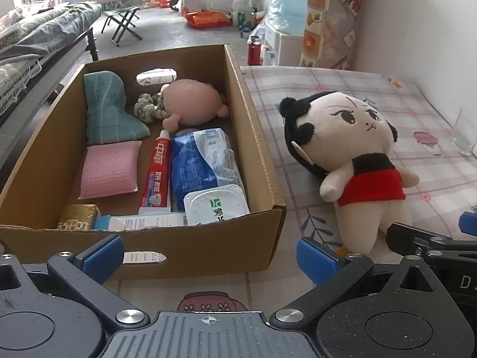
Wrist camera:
**Would cropping away the right half of the photo leave the toothpaste tube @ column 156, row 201 in it?**
yes

**In a per-half count of items, which half's total, right or left, does the toothpaste tube add to?**
left

